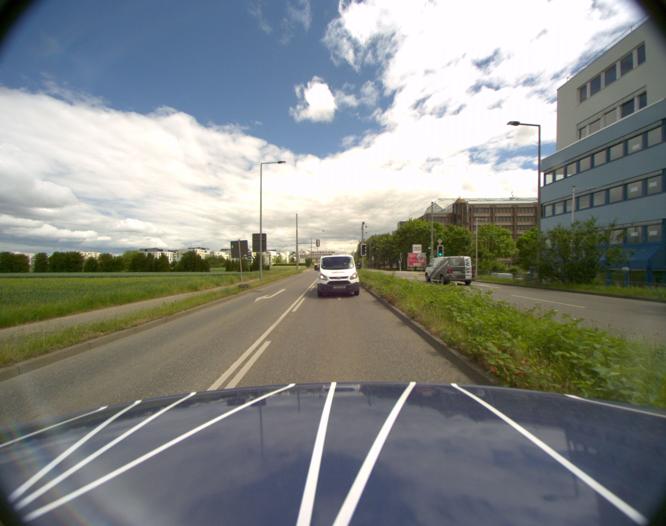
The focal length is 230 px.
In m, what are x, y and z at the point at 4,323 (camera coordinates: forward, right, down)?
(8.77, -12.36, 2.18)

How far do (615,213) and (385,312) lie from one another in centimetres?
2610

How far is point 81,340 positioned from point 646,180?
109 feet

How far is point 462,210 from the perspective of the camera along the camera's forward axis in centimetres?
7657

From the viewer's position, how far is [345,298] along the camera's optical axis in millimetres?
11369

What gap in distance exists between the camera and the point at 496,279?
18.1m

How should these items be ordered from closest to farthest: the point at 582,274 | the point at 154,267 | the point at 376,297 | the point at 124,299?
the point at 376,297
the point at 582,274
the point at 124,299
the point at 154,267

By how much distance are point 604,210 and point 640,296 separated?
17.7m

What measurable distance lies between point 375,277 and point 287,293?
19.4 ft

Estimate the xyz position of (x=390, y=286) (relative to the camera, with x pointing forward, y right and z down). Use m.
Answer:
(11.46, 2.76, 1.01)

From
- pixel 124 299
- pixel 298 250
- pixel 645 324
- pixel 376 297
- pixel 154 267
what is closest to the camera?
pixel 645 324

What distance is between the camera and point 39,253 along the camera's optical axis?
57.5m

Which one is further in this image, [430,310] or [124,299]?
[124,299]

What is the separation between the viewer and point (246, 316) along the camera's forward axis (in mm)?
7715

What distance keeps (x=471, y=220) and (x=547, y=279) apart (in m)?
74.6

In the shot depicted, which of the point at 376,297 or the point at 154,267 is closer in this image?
the point at 376,297

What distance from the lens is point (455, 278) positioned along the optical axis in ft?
46.8

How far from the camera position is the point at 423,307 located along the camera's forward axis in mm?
5594

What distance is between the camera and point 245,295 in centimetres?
1248

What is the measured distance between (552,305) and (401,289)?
559cm

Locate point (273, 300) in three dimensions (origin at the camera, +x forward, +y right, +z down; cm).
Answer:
(1077, -280, 162)

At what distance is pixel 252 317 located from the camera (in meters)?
7.51

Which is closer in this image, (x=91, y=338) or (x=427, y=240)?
(x=91, y=338)
